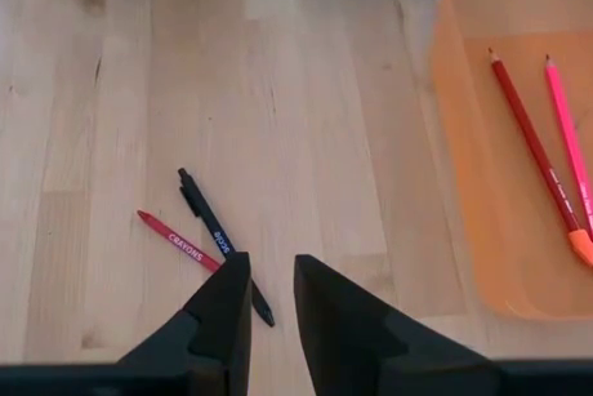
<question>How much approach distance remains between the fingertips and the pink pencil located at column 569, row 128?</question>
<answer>roughly 22.9 centimeters</answer>
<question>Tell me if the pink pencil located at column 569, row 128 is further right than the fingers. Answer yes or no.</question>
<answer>yes</answer>
